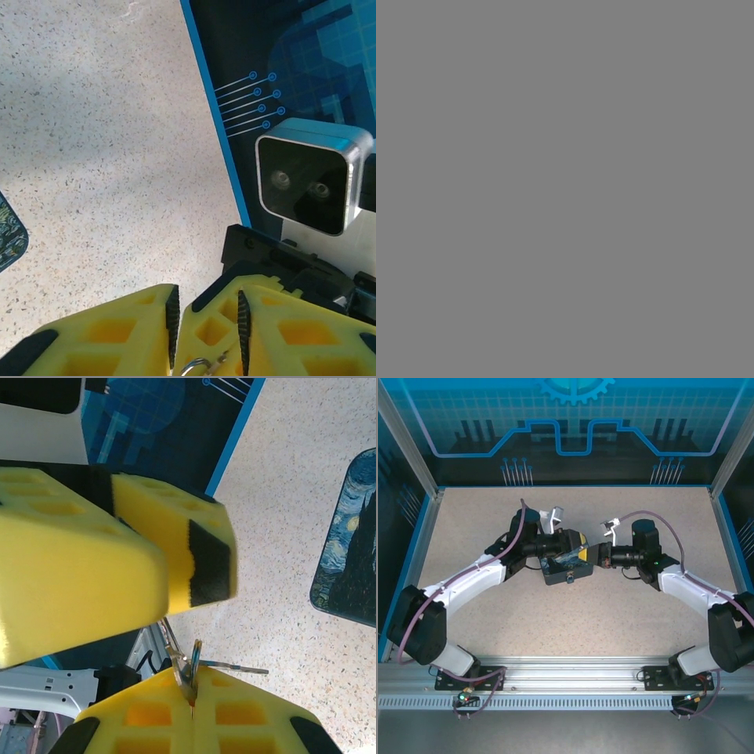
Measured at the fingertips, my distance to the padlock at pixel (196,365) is 28 millimetres.
